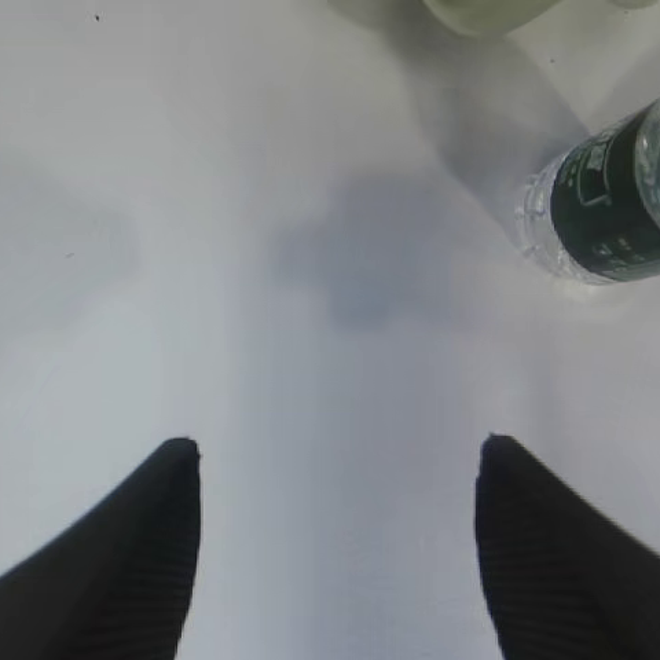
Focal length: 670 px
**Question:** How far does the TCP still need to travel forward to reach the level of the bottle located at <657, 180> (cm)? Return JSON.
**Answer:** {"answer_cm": 9.6}

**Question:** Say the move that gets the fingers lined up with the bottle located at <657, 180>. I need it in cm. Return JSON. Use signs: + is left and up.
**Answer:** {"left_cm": -9.2, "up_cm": 3.7}

